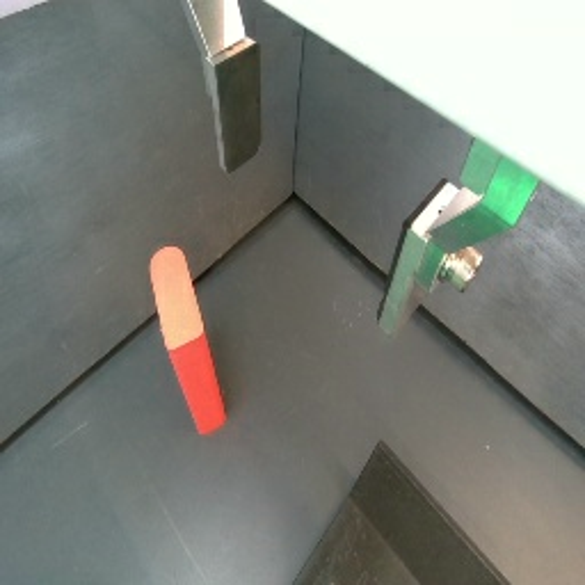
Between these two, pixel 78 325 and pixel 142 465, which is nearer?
pixel 142 465

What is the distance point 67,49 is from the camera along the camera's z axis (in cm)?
29.1

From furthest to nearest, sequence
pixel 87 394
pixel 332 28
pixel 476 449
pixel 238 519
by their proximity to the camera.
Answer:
pixel 87 394 → pixel 476 449 → pixel 238 519 → pixel 332 28

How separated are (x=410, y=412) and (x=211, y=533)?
17.2cm

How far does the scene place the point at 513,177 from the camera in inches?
3.30

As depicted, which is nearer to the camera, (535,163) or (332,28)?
(535,163)

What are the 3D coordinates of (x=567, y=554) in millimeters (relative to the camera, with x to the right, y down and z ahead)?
(198, 137, 250)

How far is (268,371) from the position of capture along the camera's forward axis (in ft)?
1.039

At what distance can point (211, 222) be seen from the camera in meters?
0.361

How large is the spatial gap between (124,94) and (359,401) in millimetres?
288

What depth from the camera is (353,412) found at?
0.299 metres

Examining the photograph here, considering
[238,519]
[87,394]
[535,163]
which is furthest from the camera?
[87,394]

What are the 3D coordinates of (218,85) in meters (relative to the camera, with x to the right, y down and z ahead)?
(-0.028, -0.065, 0.147)

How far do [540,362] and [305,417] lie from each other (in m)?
0.195

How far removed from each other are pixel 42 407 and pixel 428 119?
1.283 feet

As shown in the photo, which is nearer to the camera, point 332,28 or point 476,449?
point 332,28

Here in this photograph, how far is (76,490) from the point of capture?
26.9 cm

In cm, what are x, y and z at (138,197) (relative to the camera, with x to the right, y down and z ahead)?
(-13.4, -6.6, 32.4)

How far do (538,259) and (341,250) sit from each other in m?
0.175

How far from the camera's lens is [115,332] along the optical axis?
0.317 meters

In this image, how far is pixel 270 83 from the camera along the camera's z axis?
391 millimetres

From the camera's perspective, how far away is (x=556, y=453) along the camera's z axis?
0.283m

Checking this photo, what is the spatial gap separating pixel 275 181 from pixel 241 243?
65 millimetres
